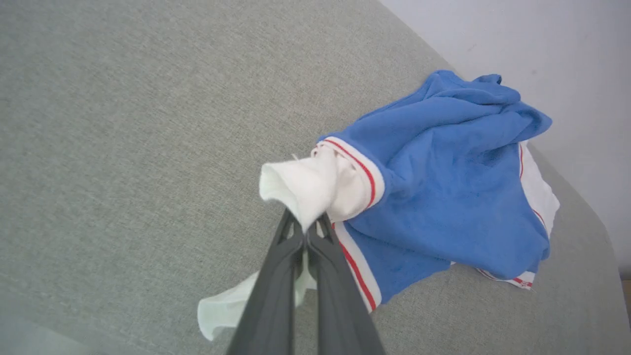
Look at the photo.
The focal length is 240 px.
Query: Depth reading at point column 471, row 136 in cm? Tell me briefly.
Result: Somewhere near 24.5 centimeters.
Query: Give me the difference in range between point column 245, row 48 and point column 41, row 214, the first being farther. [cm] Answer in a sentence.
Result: Depth difference is 7.6 centimeters.
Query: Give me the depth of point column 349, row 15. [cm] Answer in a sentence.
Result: The depth is 29.1 centimeters.
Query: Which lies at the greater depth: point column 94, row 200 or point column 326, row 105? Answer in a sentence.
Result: Point column 326, row 105 sits farther back.
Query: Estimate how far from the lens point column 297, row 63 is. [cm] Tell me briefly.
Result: Depth: 22.1 centimeters.
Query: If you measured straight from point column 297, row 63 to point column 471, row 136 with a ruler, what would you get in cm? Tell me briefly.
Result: Straight line: 18.8 centimeters.
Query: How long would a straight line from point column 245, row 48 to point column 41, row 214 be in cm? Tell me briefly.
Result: Roughly 17.7 centimeters.
